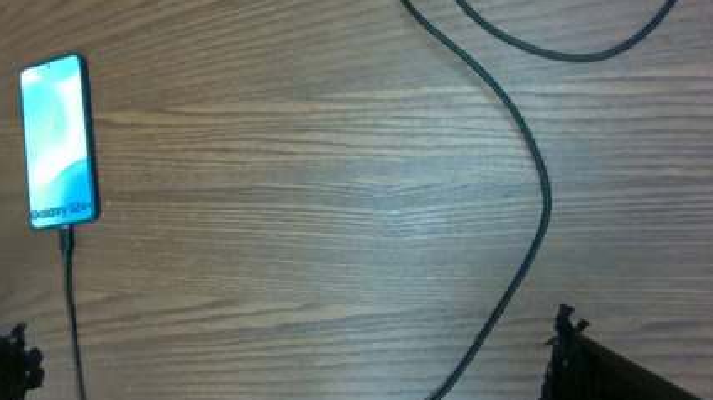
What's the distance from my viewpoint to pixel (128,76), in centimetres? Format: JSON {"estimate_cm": 47.1}
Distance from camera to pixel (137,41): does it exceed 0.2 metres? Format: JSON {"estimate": true}
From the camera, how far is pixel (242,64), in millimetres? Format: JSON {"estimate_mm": 448}
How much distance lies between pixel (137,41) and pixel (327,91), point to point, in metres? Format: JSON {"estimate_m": 0.190}
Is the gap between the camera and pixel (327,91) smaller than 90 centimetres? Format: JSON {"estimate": true}
